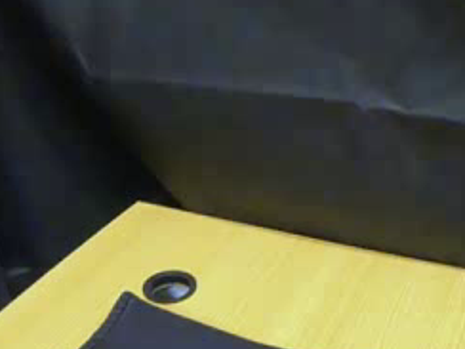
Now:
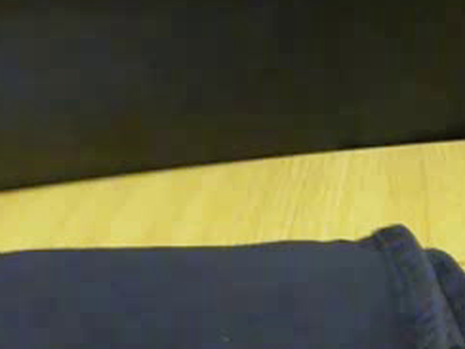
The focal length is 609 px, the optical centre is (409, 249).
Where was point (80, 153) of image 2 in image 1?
[452, 247]
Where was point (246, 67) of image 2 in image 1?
out of view
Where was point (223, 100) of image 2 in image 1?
out of view
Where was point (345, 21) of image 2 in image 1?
out of view
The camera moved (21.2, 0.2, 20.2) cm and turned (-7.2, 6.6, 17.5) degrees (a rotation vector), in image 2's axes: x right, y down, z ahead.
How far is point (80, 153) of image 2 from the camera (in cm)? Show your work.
Same point in image 1: (452, 247)
Lens distortion: too large to triangulate
Estimated depth ≈ 41.9 cm
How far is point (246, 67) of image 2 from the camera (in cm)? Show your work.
Same point in image 1: out of view, so can't triangulate
Estimated depth ≈ 38.4 cm
